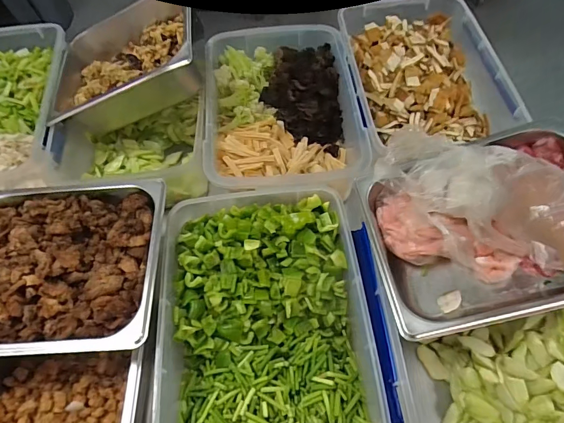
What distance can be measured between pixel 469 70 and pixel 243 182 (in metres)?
0.56

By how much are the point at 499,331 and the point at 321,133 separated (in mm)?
465

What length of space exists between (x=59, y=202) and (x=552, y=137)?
2.488ft

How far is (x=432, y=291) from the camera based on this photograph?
57.4 centimetres

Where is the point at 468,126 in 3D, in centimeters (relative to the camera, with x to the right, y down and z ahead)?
(37.4, -17.0, 78.5)

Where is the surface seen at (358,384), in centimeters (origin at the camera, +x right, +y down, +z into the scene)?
(10.4, 23.5, 53.4)

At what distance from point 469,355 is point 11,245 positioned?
2.171 ft

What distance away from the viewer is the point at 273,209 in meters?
0.62

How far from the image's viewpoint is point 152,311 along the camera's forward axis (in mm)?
515

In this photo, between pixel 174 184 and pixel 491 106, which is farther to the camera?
pixel 491 106

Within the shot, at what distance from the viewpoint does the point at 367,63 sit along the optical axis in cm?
81.8

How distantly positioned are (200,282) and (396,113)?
51.8 centimetres

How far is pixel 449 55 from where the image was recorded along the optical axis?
0.84 m

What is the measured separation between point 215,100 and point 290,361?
50.5cm

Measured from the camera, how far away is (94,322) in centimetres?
50.6

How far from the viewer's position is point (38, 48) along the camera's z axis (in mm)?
909

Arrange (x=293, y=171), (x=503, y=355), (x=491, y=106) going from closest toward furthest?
(x=503, y=355) → (x=293, y=171) → (x=491, y=106)

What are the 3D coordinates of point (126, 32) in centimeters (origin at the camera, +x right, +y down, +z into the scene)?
(-36.1, -41.6, 91.2)

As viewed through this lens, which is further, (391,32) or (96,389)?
(391,32)

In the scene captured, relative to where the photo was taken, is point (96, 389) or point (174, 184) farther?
point (174, 184)

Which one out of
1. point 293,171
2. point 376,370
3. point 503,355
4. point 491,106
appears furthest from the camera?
point 491,106

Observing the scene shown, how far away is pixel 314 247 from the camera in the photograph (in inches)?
23.11

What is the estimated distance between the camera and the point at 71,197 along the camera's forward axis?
0.63 metres
